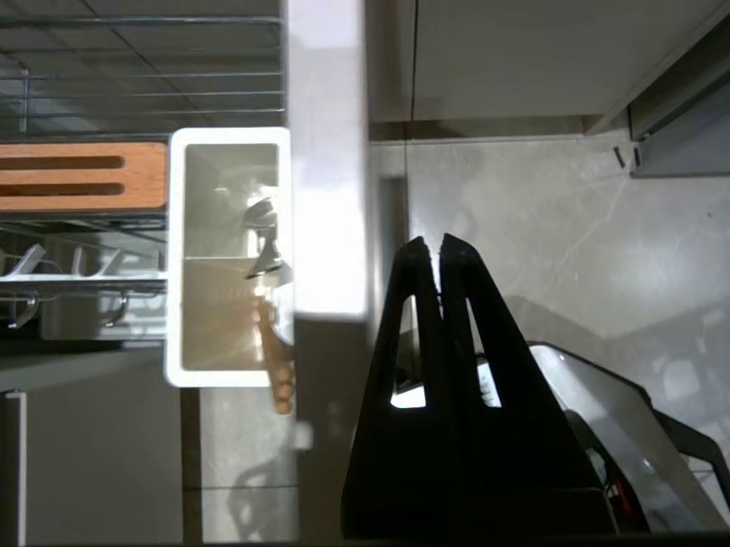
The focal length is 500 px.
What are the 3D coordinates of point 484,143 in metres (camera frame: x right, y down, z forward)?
(0.222, -0.241, 0.913)

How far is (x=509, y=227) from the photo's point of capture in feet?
2.996

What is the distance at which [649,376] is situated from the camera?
2.935 feet

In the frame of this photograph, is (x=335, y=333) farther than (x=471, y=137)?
No

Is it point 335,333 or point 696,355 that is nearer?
point 335,333

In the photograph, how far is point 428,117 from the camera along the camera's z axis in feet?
2.576

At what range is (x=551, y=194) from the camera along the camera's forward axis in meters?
0.901

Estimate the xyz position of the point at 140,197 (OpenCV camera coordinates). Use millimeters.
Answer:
(-164, -56, 374)

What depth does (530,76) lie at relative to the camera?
0.645 m

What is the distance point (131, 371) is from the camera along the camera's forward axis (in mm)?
696

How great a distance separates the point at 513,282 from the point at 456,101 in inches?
14.02

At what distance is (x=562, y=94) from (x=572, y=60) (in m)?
0.092

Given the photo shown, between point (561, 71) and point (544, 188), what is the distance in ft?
0.990

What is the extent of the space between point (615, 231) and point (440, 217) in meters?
0.324

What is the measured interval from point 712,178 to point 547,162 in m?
0.303

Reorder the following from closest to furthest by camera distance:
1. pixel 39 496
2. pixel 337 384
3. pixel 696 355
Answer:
pixel 337 384 → pixel 39 496 → pixel 696 355

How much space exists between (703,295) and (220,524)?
0.995m

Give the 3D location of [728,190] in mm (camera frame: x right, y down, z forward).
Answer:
(663, -153, 863)

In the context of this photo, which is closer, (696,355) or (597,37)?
(597,37)

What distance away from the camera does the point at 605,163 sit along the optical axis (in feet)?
2.907

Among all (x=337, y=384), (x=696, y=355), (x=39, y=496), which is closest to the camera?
(x=337, y=384)

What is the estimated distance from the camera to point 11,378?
0.494 metres

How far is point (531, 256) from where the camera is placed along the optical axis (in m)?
0.909
